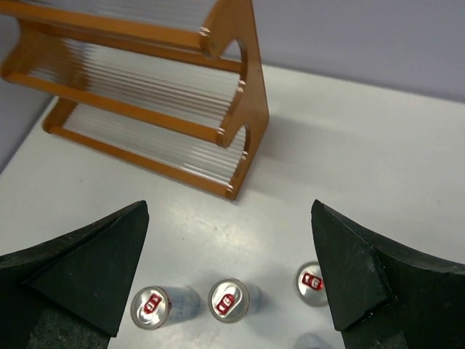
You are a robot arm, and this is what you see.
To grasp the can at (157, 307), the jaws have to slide left.
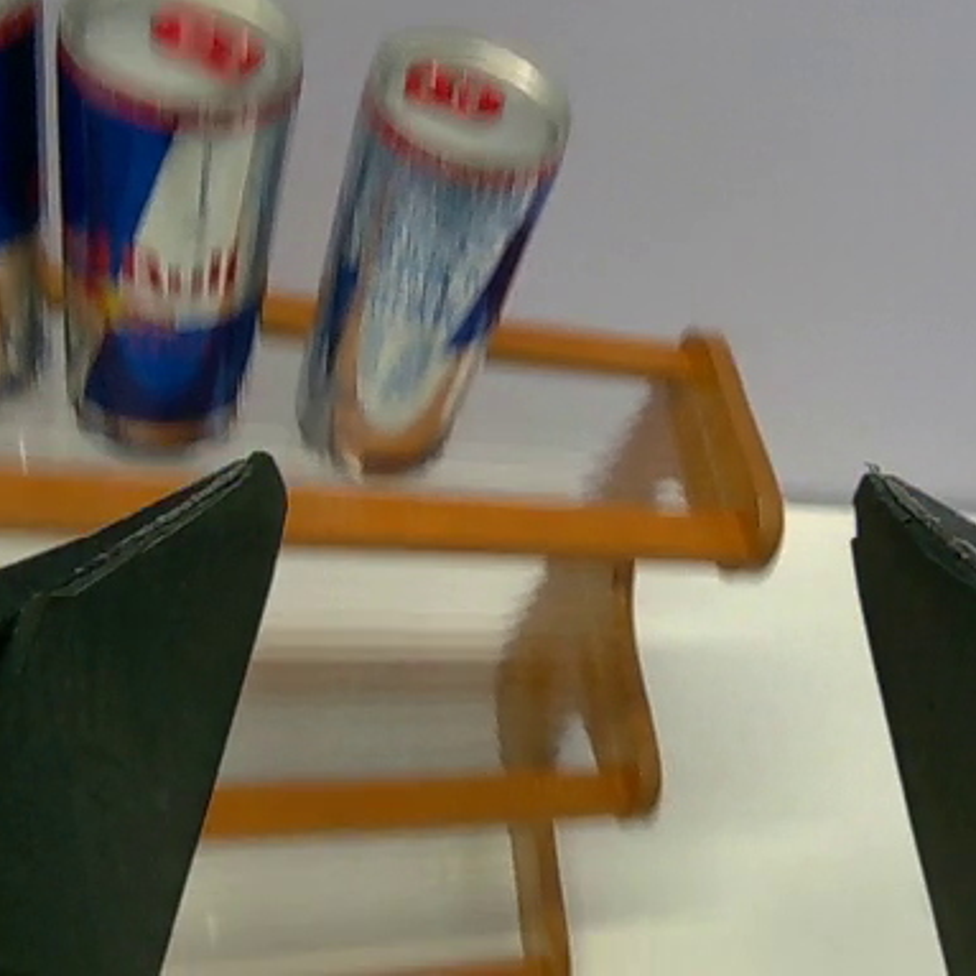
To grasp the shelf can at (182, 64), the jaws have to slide left.
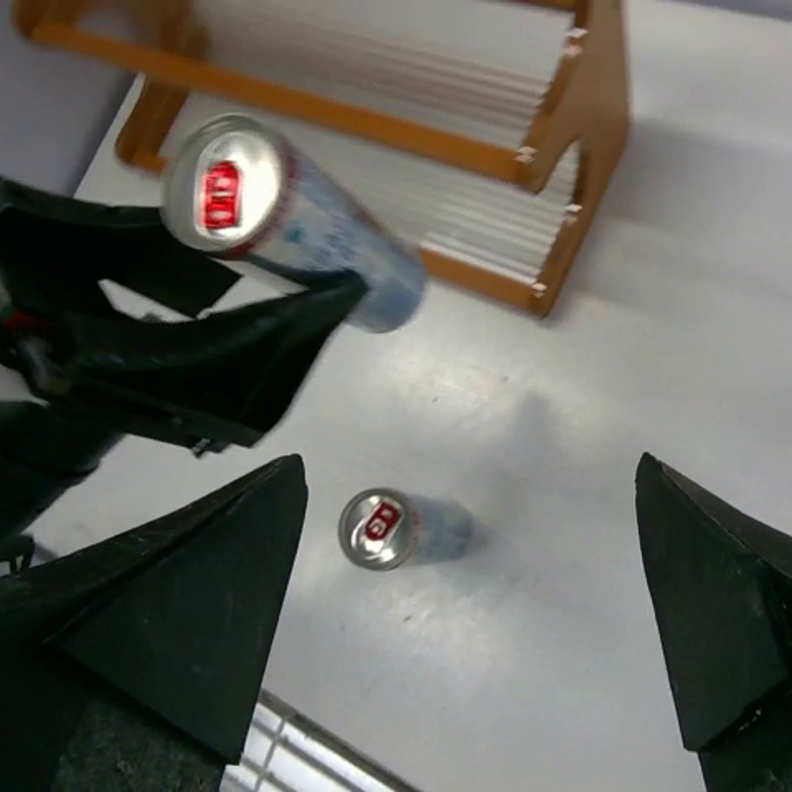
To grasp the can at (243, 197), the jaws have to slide left.
